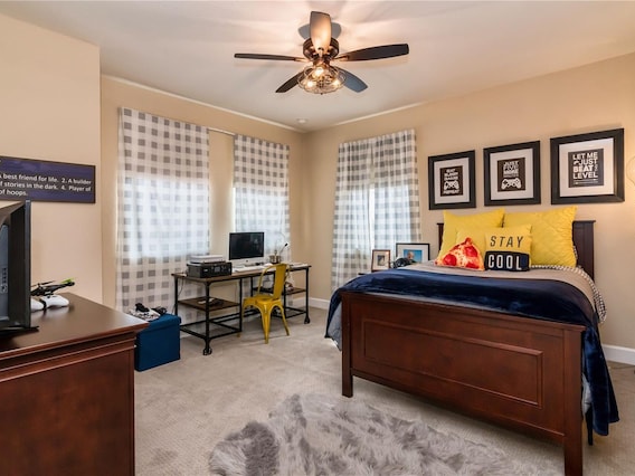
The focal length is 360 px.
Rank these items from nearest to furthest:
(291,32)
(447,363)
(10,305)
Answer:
(10,305)
(447,363)
(291,32)

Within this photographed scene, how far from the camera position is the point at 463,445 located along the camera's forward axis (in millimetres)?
1914

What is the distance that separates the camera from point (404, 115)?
4.30 m

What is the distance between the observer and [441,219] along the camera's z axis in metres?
4.02

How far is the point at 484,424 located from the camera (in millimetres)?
2143

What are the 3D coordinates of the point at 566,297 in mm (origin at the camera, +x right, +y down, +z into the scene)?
(1214, 291, 1721)

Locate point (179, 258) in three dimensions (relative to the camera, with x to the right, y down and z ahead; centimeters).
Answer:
(-149, 22, 385)

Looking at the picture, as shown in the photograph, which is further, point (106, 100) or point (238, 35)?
point (106, 100)

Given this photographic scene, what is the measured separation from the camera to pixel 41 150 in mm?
2557

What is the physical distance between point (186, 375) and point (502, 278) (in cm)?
249

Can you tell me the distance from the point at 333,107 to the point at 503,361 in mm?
3328

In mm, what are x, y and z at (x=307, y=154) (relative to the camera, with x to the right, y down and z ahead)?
(-139, -1245, 5310)

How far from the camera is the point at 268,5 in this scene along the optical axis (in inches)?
88.9

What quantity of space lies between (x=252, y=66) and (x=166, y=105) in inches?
47.2

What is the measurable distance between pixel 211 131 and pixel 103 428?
352 centimetres

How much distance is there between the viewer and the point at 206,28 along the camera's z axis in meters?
2.54

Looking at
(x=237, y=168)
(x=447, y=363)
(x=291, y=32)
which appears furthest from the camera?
(x=237, y=168)

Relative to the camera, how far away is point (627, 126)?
298cm

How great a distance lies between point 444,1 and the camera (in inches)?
88.0

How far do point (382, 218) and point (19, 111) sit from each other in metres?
3.55

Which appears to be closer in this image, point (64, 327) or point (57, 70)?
point (64, 327)

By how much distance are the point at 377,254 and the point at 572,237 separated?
1.96 meters

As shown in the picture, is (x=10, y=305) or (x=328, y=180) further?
(x=328, y=180)
